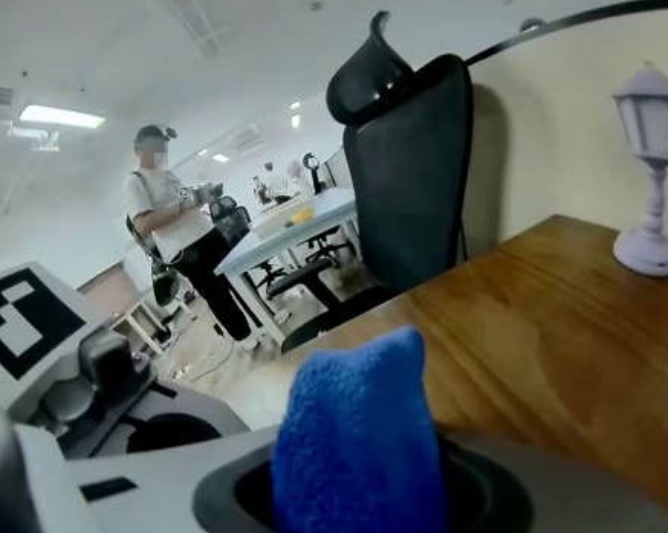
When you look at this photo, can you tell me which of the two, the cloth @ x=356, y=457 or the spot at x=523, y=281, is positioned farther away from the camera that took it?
The spot at x=523, y=281, I'd say.
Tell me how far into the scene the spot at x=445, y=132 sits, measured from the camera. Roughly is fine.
Depth: 0.33m.
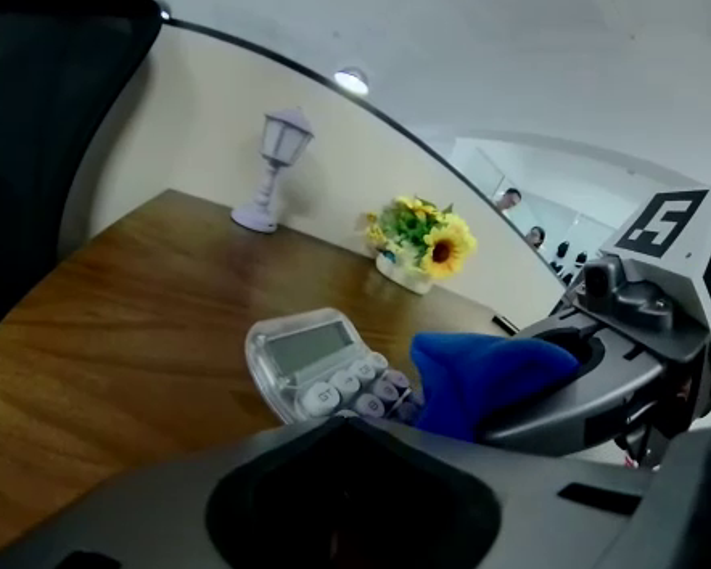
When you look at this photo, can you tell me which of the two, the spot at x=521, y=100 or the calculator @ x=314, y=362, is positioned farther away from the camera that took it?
The spot at x=521, y=100, I'd say.
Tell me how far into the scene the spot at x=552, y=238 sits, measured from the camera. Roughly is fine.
Depth: 3.29m.
